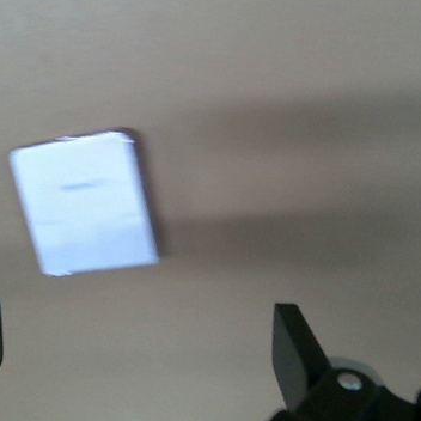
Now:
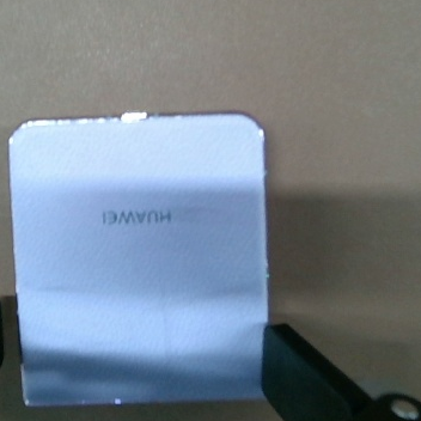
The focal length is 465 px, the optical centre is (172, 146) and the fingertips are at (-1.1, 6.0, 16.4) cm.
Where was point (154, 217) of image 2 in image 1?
[84, 186]
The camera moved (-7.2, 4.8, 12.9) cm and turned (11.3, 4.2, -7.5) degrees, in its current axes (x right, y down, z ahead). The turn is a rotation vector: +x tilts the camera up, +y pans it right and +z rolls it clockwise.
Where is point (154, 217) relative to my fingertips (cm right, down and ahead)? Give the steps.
In image 1: (84, 186)
Lens distortion: small
Corrected for the turn = (84, 186) rotated by (-11.3, -4.2, 7.5) degrees = (33, 268)
Disparity in x = 33 − 154 = -121 px
Pixels from centre = 33 − 172 = -139 px
Depth = (focal length × move right − pixels from centre × move ahead) / disparity = (465 × (-7.2) − (-139) × 12.9) / (-121) = (-3348 − (-1793.1)) / (-121) = -1554.9 / (-121) = 12.9 cm
Right of the camera = (x − centre x) × depth / focal length = (154 − 172) × 12.9 / 465 = -0.5 cm
Down from the camera = (y − centre y) × depth / focal length = (217 − 146) × 12.9 / 465 = 2.0 cm
From the fingertips = (right, down, depth) − fingertips = (-0.5, 2.0, 12.9) − (-1.1, 6.0, 16.4) = (0.6, -4.0, -3.5) cm
Would closing now pinch that exact spot? no
